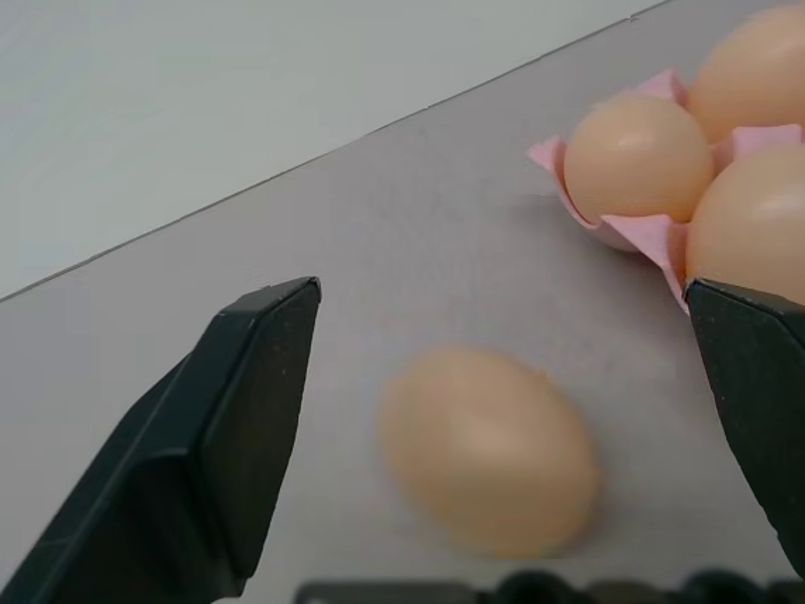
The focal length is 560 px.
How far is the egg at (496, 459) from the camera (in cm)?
11.0
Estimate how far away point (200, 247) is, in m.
0.195
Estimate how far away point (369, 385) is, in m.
0.148
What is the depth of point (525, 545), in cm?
10.2
